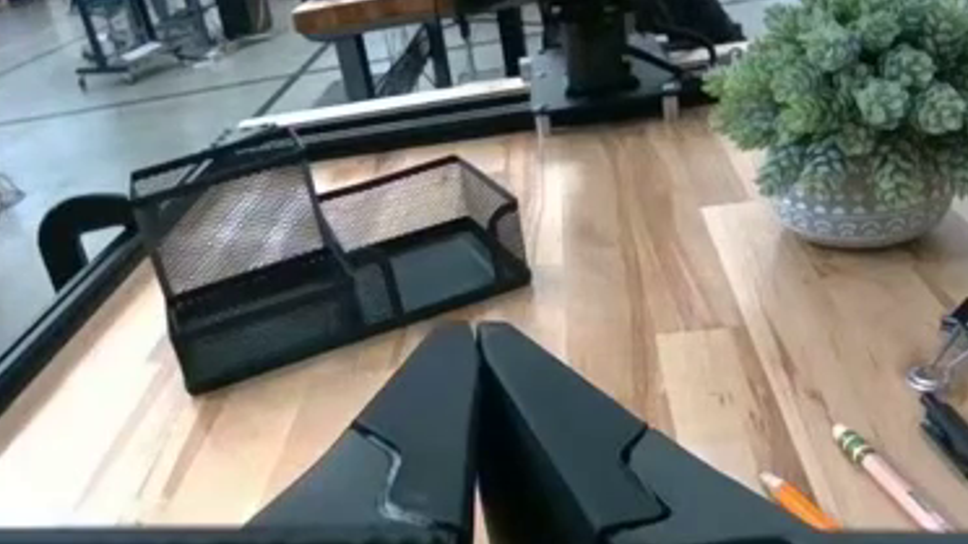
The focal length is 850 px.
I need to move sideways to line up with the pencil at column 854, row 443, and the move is 16.1cm to the right.
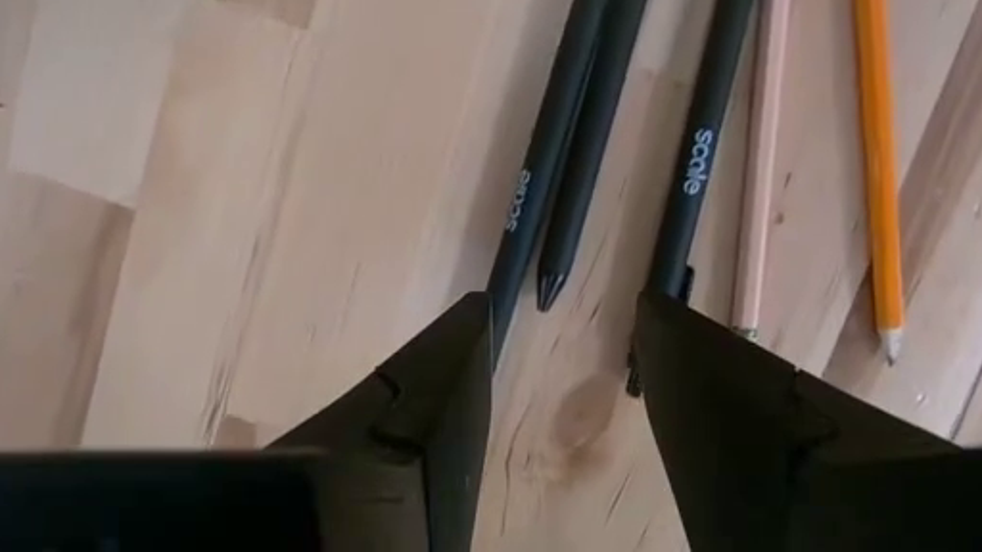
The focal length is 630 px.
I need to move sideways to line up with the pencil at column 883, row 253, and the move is 9.8cm to the right.
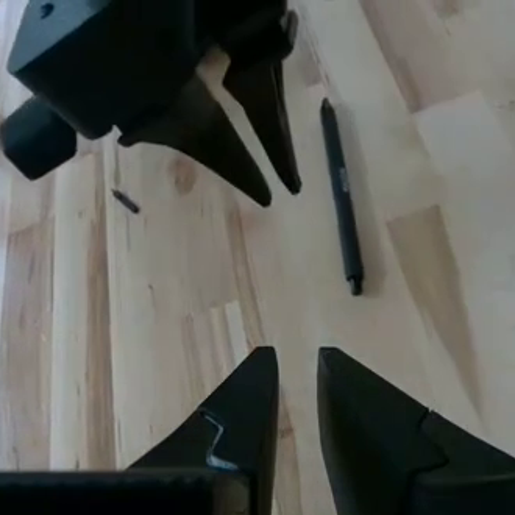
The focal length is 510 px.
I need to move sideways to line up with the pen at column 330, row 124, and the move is 3.5cm to the right.
